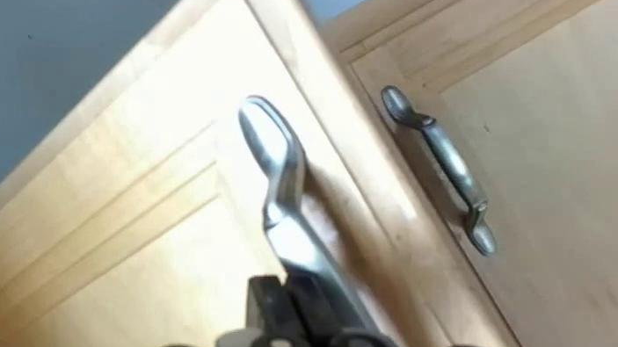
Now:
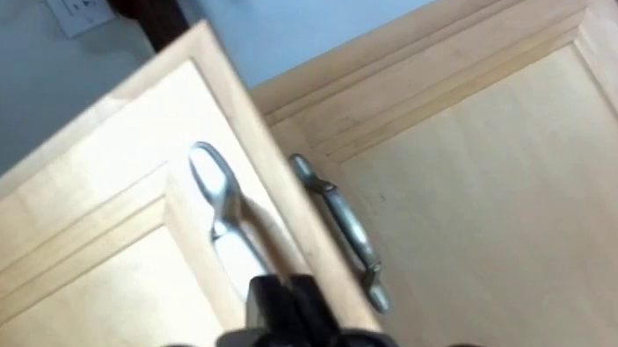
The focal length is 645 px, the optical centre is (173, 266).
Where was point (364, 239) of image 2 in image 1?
[467, 176]
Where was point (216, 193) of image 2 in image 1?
moved
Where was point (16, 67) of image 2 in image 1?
[80, 13]
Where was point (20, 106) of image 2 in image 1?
[86, 55]
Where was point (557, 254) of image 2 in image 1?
out of view
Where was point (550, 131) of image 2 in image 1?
out of view
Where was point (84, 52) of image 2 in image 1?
out of view
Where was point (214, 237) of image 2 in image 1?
moved
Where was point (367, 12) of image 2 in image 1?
out of view
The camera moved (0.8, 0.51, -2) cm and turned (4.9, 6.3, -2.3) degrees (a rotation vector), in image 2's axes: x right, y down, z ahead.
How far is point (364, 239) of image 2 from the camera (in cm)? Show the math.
Match in image 1: (467, 176)
Lens distortion: small
Corrected for the turn = (467, 176) rotated by (-4.9, -6.3, 2.3) degrees = (385, 244)
Shift in x = 385 - 364 = 21 px
Pixels from centre = 385 - 173 = 212 px
Depth = (focal length * move right - pixels from centre * move ahead) / shift = (645 * 0.8 - 212 * (-2)) / 21 = (516 - (-424)) / 21 = 940 / 21 = 44.8 cm
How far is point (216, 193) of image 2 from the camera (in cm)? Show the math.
Match in image 1: it moved, so can't triangulate
Depth: about 22.4 cm
